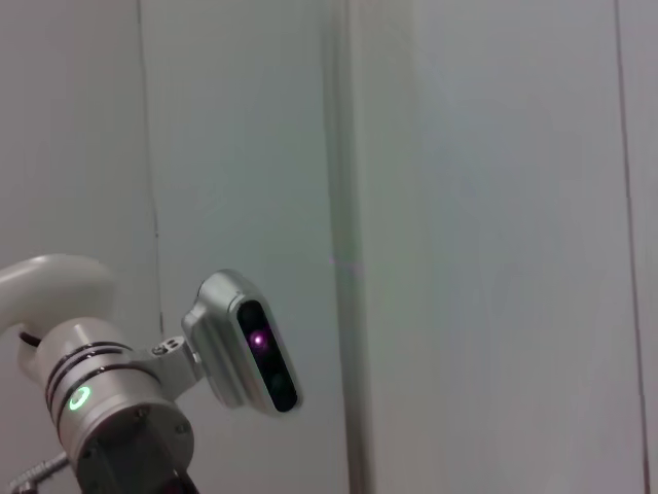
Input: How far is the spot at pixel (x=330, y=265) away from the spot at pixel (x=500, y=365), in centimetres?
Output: 56.9 centimetres
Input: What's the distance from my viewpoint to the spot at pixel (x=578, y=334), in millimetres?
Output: 505 millimetres
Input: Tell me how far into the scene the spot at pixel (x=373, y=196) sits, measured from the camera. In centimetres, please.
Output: 93.6 centimetres
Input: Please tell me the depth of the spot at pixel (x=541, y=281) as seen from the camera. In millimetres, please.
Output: 546 millimetres
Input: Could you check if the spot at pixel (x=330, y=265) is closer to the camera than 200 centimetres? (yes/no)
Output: yes
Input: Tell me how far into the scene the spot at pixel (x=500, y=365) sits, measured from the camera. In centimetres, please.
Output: 61.8 centimetres
